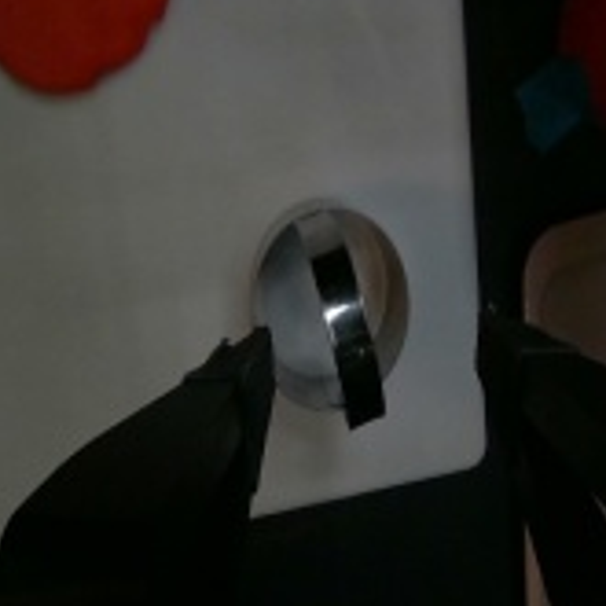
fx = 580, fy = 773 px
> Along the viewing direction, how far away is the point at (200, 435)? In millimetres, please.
95
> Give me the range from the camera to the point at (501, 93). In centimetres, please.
23.0
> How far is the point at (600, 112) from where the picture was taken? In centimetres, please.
21.9
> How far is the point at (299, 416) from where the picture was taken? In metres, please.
0.234
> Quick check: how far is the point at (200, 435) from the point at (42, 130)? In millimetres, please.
158
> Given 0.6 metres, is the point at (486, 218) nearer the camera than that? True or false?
true
